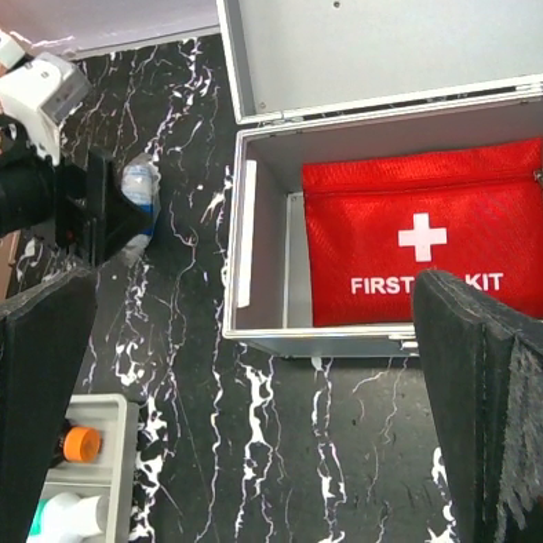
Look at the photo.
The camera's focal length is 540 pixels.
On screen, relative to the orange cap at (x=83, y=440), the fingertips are higher.
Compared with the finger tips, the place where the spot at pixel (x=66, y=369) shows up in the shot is lower.
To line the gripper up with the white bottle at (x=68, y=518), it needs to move 17 centimeters left.
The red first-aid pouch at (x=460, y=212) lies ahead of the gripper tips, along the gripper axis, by 18 centimeters.
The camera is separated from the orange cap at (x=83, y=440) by 46 centimeters.
